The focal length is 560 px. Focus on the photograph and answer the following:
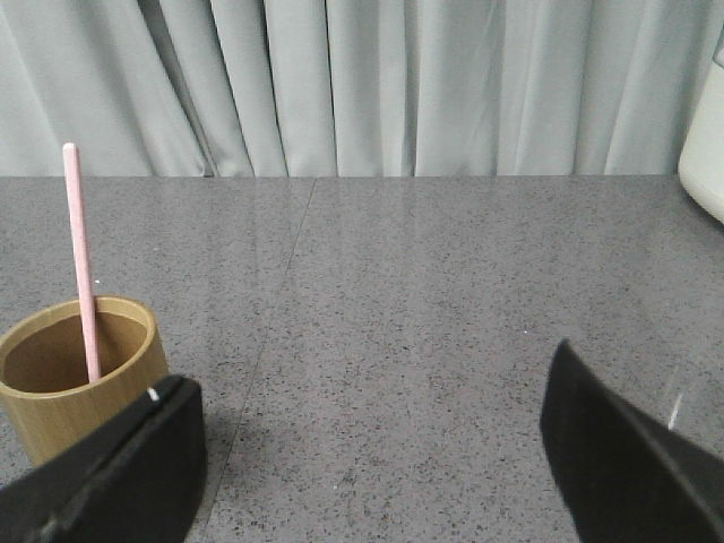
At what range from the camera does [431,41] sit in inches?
26.69

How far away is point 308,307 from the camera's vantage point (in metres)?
0.529

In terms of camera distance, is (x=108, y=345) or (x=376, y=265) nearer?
(x=108, y=345)

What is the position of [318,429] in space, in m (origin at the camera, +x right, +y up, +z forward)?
(-0.029, -0.124, 0.404)

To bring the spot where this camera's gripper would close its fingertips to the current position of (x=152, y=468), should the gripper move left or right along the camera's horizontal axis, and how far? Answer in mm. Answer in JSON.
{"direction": "left", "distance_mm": 37}

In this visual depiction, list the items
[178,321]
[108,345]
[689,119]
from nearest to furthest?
1. [108,345]
2. [178,321]
3. [689,119]

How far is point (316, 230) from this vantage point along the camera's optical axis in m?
0.655

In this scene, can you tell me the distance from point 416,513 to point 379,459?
0.147 feet

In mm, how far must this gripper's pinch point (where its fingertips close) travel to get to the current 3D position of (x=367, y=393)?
323

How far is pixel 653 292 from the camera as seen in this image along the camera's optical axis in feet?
1.746

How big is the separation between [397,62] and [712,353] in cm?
47.5

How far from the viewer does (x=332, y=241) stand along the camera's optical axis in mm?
634

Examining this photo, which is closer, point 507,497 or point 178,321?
point 507,497

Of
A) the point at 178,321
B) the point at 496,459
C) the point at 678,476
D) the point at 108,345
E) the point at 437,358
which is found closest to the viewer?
the point at 678,476

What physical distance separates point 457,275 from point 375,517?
27.9 cm

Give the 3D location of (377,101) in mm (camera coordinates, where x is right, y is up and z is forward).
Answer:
(25, 209, 741)

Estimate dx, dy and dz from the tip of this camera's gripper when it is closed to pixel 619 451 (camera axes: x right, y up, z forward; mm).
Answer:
(36, 3, -32)

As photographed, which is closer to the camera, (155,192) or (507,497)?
(507,497)

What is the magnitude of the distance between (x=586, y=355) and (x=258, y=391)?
0.880 ft

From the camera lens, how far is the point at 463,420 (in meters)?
0.407

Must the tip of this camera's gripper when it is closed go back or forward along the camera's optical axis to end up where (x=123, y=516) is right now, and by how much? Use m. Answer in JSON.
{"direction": "back", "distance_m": 0.034}

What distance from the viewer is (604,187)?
73.0 cm

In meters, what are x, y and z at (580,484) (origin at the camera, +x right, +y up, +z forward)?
(0.039, -0.039, 0.098)

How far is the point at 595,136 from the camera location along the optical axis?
0.742m

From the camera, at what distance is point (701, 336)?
47.8cm

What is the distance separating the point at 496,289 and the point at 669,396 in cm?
17.4

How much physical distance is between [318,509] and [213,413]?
0.117 m
